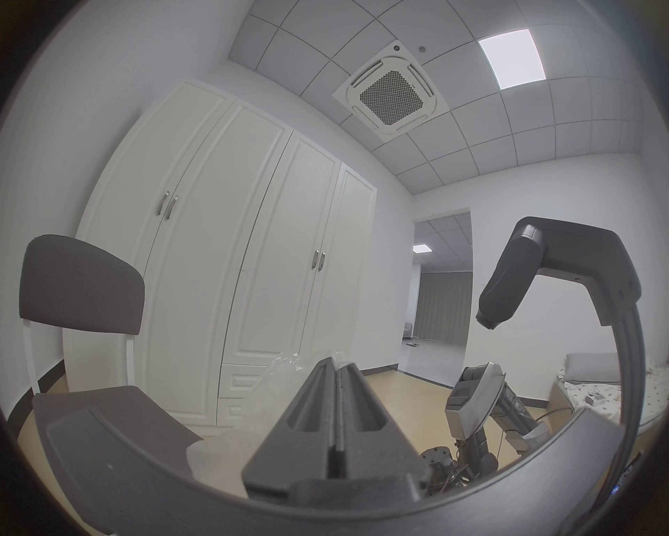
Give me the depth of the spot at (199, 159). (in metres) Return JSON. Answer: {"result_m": 0.634}
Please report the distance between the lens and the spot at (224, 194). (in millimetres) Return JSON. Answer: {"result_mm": 718}
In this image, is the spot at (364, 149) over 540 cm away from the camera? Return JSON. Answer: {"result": false}
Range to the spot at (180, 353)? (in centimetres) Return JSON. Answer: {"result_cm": 57.8}
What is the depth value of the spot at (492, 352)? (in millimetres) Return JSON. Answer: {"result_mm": 1521}
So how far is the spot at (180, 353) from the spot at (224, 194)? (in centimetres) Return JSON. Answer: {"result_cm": 73.0}
